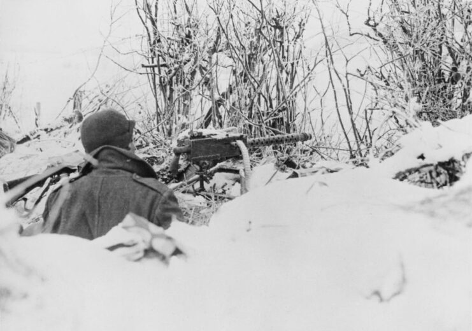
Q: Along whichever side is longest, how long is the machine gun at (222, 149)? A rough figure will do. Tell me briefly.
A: Maybe 3 ft.
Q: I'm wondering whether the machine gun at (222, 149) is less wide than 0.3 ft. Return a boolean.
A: false
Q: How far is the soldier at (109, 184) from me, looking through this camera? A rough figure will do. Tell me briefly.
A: Close to 12 ft.
